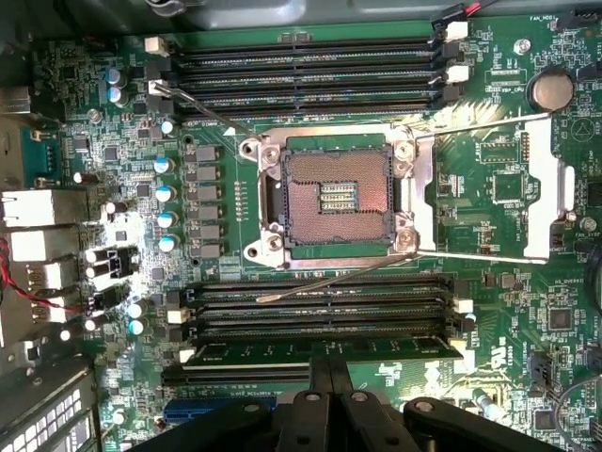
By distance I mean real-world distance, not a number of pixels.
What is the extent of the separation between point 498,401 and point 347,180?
0.152 metres

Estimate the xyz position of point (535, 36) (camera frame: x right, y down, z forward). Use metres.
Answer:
(0.123, -0.102, 0.192)

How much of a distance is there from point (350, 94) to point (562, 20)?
0.116 m

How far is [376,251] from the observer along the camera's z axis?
202 millimetres

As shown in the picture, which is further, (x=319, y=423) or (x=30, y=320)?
(x=30, y=320)

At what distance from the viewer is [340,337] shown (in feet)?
0.671

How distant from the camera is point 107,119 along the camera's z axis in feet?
0.659

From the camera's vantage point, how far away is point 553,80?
191 mm

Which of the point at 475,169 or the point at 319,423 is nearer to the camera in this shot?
the point at 319,423

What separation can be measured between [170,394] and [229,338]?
4.9 cm

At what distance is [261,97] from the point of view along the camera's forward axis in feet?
0.645

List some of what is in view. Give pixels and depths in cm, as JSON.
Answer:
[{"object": "square silver processor socket", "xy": [329, 196], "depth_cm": 20.1}]

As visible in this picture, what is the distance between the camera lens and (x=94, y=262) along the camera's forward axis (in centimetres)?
19.7

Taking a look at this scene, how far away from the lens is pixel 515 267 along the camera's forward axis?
202mm

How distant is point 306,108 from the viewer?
193 mm

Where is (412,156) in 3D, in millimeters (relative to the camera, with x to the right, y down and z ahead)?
(59, -39, 194)

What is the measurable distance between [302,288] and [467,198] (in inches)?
4.02
